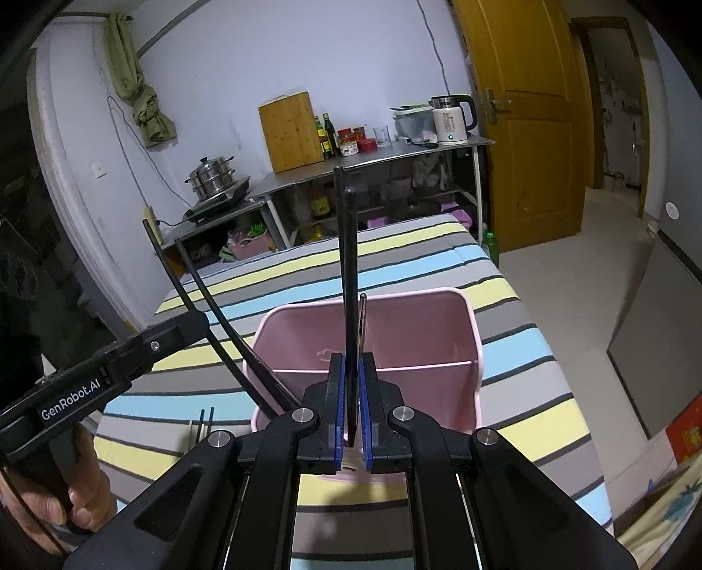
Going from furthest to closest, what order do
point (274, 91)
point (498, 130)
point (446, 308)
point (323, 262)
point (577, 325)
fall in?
1. point (274, 91)
2. point (498, 130)
3. point (577, 325)
4. point (323, 262)
5. point (446, 308)

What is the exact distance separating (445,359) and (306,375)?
108 mm

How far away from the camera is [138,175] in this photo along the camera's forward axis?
3.638ft

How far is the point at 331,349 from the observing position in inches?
8.78

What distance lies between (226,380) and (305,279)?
0.235 meters

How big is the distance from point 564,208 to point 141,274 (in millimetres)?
2612

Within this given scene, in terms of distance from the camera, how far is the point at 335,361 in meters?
0.112

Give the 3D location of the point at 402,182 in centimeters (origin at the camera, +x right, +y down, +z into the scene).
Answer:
(31.1, -64.6, 145.2)

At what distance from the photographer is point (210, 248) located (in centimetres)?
143.2

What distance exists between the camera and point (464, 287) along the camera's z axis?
0.370 metres

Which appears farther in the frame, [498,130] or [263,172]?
[263,172]

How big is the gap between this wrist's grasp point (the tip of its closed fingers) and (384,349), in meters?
0.084

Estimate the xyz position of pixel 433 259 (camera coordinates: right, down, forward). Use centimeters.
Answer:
(14.6, -6.0, 44.6)

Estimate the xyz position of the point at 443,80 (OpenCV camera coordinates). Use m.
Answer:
(0.570, -1.282, 1.168)

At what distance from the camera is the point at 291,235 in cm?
141.9

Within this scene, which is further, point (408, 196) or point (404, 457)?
point (408, 196)

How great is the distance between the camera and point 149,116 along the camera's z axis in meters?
1.053

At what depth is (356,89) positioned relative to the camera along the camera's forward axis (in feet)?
4.003

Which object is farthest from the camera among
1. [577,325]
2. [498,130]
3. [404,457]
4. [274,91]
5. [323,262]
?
[274,91]

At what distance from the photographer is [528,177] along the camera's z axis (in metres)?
1.198

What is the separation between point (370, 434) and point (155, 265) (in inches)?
63.92

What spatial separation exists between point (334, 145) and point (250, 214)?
24.63 inches

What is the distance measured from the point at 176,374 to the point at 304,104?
4.822 ft

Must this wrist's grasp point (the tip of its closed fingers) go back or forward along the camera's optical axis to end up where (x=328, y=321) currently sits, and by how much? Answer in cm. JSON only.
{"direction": "forward", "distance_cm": 7.9}

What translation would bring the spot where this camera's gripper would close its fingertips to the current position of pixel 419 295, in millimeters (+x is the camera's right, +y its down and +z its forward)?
(47, -35, 52)

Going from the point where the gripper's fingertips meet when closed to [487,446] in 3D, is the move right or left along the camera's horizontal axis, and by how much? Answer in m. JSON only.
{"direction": "right", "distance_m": 0.039}

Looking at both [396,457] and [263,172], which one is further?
[263,172]
